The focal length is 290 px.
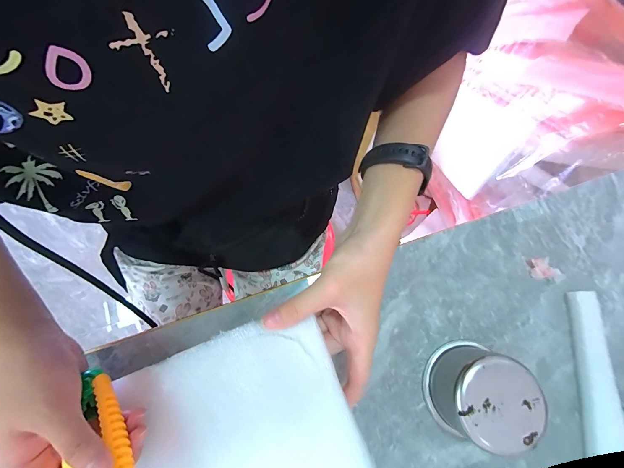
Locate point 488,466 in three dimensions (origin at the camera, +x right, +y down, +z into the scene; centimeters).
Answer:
(14.7, 19.5, 24.7)

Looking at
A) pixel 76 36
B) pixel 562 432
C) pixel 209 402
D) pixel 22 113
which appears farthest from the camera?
pixel 562 432

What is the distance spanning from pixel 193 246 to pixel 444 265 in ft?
0.990

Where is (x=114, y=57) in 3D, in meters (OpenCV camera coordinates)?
(-0.097, -0.086, 0.143)

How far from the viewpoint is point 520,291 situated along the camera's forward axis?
28.4 cm

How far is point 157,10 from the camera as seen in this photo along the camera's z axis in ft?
0.430

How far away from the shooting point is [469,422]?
8.47 inches

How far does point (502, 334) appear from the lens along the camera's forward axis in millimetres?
274

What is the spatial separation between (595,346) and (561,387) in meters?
0.047

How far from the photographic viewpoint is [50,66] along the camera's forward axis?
13.6 centimetres

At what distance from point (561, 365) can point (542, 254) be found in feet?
0.337

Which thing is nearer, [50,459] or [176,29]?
[176,29]

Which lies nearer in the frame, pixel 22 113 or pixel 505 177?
pixel 22 113

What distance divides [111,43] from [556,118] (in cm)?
71.9

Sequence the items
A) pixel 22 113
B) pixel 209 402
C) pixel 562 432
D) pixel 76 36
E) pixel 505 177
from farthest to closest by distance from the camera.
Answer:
pixel 505 177 > pixel 562 432 > pixel 209 402 > pixel 22 113 > pixel 76 36

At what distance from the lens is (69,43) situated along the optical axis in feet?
0.433

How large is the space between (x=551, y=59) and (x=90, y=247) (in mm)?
1408

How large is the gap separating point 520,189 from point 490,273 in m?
0.439

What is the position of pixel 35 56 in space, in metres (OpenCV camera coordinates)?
(-0.126, -0.081, 0.131)

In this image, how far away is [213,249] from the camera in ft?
1.227

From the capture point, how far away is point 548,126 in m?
0.589

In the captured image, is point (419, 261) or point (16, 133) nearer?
point (16, 133)

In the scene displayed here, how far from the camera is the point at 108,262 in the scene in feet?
1.493
